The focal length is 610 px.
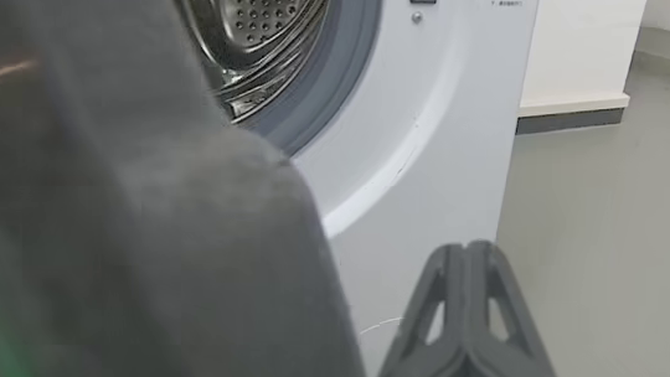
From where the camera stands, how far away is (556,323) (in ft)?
2.713

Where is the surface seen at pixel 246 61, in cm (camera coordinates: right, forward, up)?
(-11.3, 88.4, 17.0)

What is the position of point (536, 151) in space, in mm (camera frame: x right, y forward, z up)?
(418, 1237, 80)

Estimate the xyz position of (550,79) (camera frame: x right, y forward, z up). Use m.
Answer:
(0.450, 1.245, 0.235)

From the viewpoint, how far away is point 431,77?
518 mm

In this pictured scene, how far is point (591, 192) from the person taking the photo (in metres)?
1.111

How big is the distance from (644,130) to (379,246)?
1029mm

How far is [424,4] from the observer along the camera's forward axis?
1.588 feet

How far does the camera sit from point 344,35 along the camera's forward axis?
1.591 ft

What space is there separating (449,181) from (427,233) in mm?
59

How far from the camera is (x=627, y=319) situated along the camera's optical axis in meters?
0.824

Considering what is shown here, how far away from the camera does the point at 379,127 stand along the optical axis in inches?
21.02

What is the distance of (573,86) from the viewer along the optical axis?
127.1cm

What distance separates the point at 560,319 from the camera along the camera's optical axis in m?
0.831

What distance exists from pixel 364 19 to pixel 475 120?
0.429 ft
